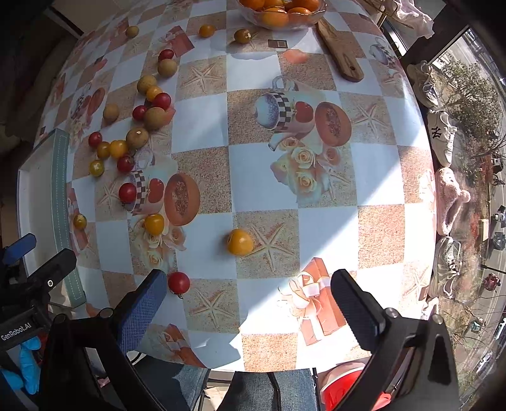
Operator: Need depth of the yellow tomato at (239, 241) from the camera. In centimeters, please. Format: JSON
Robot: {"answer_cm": 17}
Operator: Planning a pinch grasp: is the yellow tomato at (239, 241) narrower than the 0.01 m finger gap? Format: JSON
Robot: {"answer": false}
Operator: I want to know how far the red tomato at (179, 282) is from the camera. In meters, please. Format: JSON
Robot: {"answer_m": 0.17}
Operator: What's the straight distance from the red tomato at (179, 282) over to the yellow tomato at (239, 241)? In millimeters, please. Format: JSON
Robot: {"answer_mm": 74}
